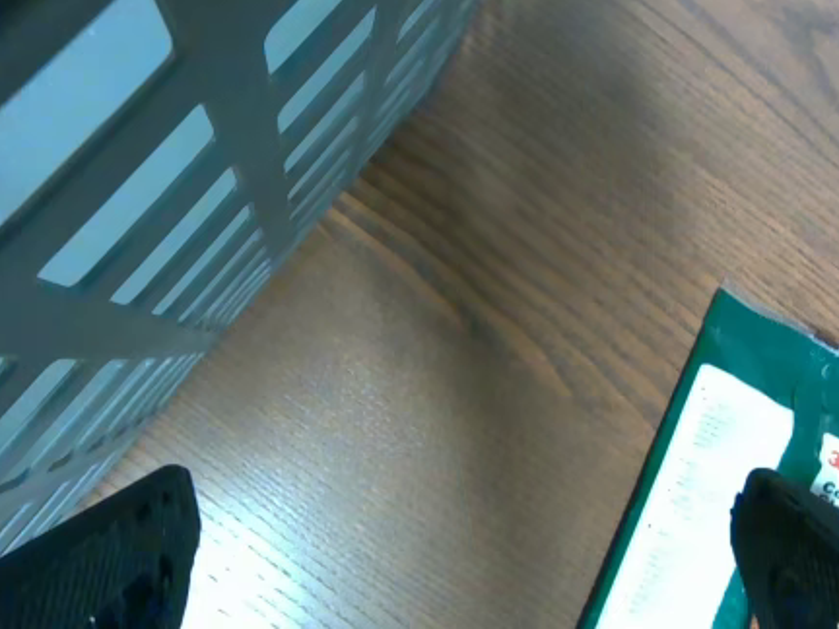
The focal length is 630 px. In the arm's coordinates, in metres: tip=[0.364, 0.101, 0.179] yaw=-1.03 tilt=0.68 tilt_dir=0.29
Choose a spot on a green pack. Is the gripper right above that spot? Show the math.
Green pack: at (777, 406)
Where the gripper would land: (372, 441)
Gap right in the image ≈ 0.194 m
Gap up in the image ≈ 0.016 m
Image right, in the arm's axes = (cos(yaw), sin(yaw)) = (cos(-1.03), sin(-1.03)) = (0.515, -0.857)
Image up, in the arm's axes = (-sin(yaw), cos(yaw)) = (0.857, 0.515)
Move = gap right × image right + gap up × image up = 0.194 × (0.515, -0.857) + 0.016 × (0.857, 0.515) = (0.114, -0.158) m
Goal = tip + move = (0.364, 0.101) + (0.114, -0.158) = (0.478, -0.057) m
Length of the move = √(0.114² + (-0.158)²) = 0.195 m
Lined up (within 0.02 m)? 0.195 ≥ 0.02, so no
